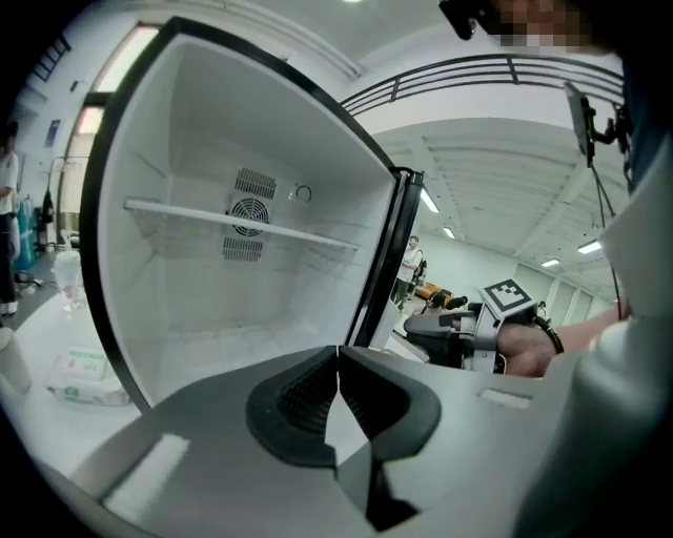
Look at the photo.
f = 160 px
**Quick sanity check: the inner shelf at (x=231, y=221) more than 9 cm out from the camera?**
Yes

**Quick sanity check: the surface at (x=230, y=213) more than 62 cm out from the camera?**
No

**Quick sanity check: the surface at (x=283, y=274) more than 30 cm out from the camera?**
Yes

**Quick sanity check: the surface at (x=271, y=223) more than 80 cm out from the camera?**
No

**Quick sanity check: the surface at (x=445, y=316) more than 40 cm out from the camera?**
No

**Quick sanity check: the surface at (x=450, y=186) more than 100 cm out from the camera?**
Yes

